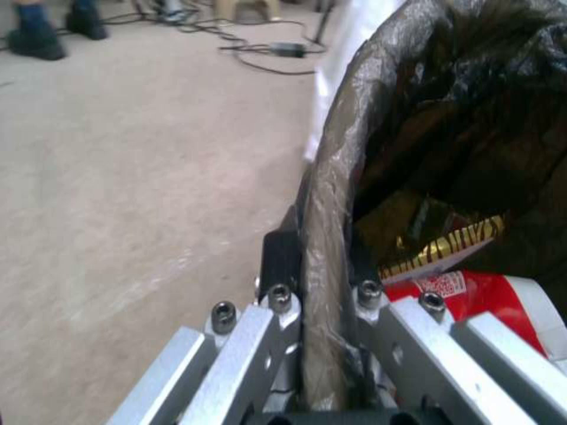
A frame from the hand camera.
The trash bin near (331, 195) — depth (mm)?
It's 111 mm away.

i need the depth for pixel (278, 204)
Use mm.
Depth: 589 mm.

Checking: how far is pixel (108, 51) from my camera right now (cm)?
Depth: 104.3 cm.

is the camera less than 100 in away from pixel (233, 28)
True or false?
true

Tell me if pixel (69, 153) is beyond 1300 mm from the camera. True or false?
false

